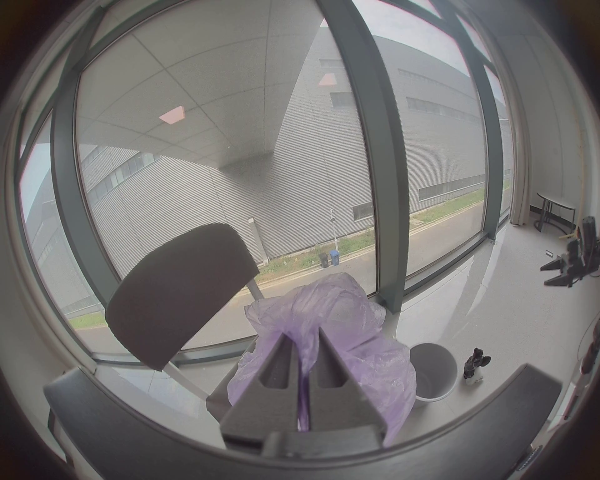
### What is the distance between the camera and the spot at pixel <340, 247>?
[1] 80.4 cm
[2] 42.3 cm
[1]

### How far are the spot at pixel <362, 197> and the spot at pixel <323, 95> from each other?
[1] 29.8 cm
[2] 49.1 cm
[2]

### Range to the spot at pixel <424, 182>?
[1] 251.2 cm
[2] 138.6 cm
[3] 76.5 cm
[3]

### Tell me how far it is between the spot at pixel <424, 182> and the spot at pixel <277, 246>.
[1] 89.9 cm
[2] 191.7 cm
[1]

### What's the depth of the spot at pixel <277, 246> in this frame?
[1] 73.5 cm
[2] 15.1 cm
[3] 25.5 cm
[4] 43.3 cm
[1]

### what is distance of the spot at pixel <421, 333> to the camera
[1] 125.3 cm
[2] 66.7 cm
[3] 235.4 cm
[2]

